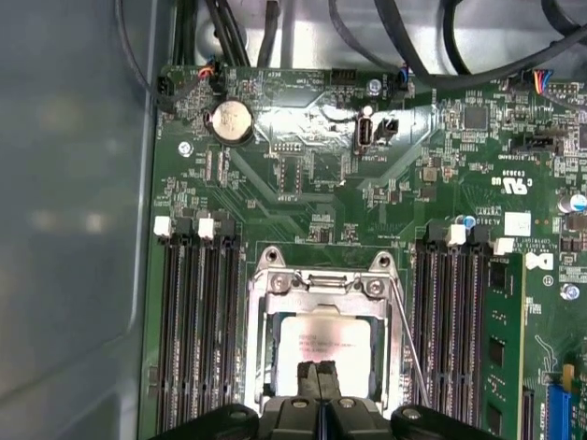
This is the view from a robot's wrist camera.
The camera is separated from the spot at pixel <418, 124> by 19 centimetres.
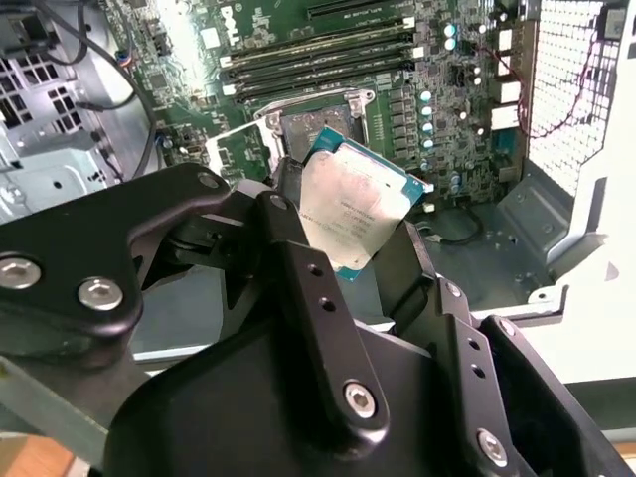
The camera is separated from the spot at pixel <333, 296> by 9 centimetres.
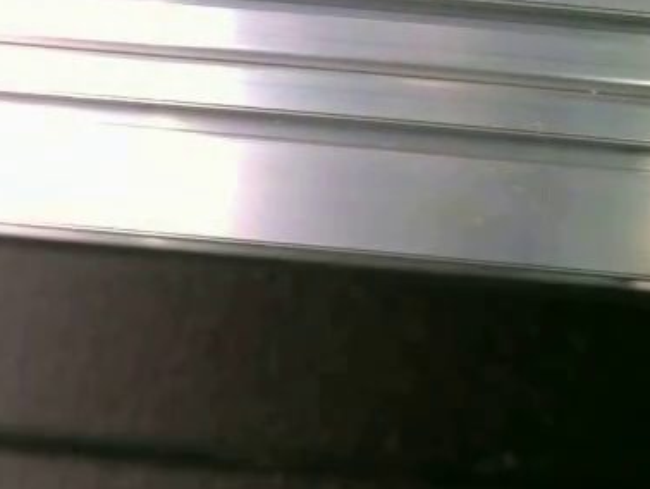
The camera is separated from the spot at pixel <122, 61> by 21 centimetres.
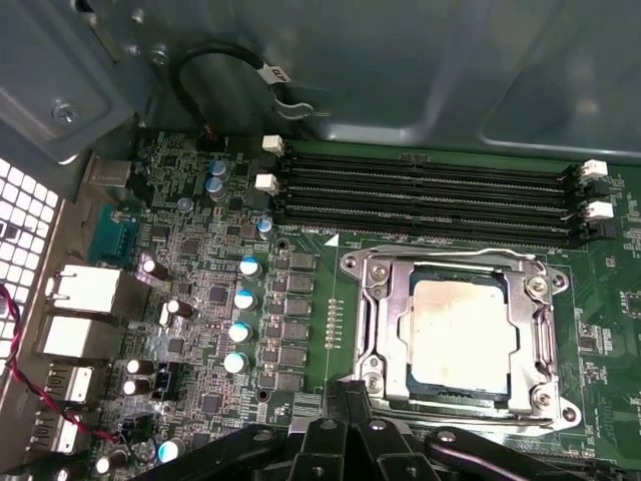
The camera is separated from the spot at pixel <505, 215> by 19 centimetres.
